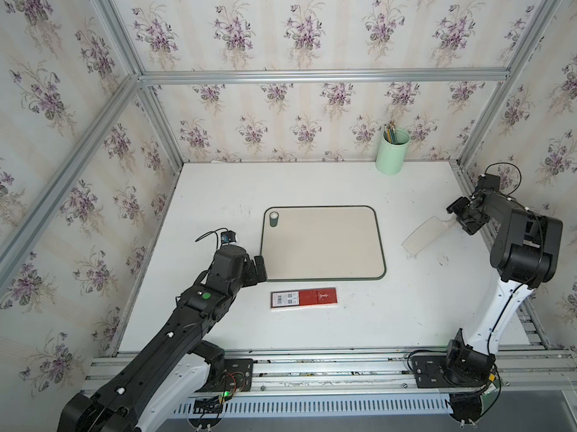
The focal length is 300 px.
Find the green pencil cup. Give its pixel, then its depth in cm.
(390, 158), 114.4 cm
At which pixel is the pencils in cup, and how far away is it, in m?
(389, 133), 1.110 m
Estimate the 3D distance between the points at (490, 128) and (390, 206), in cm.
47.6
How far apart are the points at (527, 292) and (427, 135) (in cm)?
74.4
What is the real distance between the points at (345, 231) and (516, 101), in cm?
70.7
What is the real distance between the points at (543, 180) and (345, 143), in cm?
66.2
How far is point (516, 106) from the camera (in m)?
0.980
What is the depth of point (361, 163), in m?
1.242
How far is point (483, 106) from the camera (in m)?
1.069
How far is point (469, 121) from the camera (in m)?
1.136
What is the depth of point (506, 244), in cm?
56.4
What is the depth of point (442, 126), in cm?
115.9
